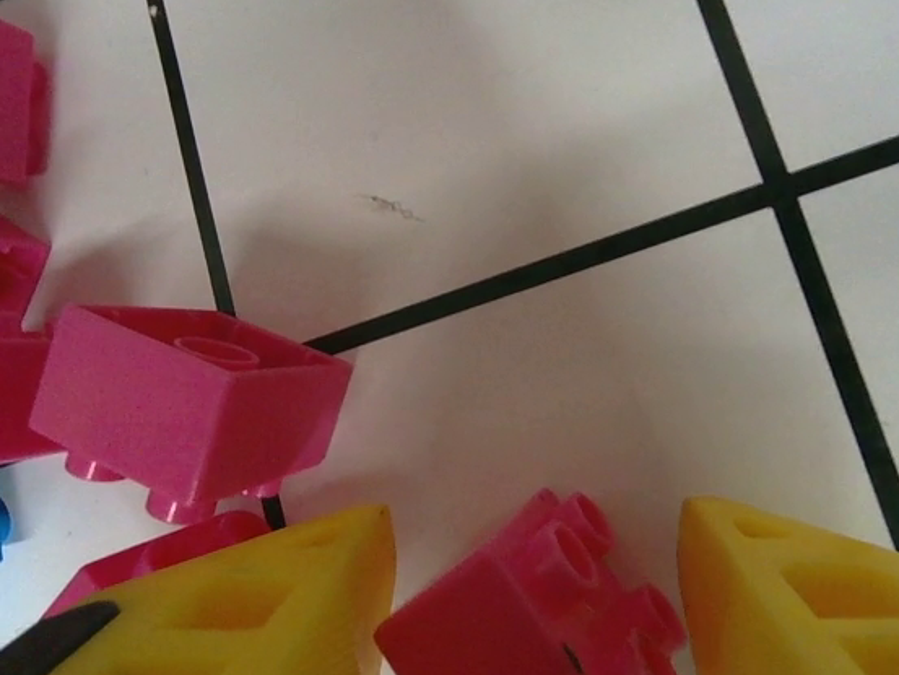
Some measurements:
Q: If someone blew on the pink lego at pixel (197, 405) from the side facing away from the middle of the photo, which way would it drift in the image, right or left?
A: Right.
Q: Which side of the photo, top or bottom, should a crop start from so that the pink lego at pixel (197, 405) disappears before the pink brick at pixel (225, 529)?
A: Top.
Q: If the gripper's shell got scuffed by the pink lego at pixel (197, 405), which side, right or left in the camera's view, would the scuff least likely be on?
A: Right.
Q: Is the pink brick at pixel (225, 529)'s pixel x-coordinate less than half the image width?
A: Yes.
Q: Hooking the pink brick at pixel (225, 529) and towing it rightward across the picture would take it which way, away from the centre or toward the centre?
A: Toward the centre.
